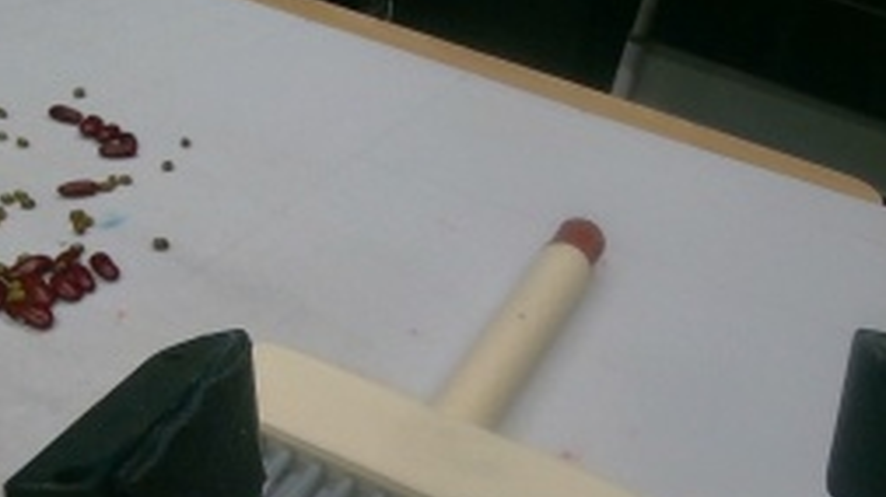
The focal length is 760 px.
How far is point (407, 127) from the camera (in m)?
0.418
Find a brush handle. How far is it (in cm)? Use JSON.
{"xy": [509, 344], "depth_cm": 27.5}
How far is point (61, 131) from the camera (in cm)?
34.7
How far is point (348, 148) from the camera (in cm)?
38.7
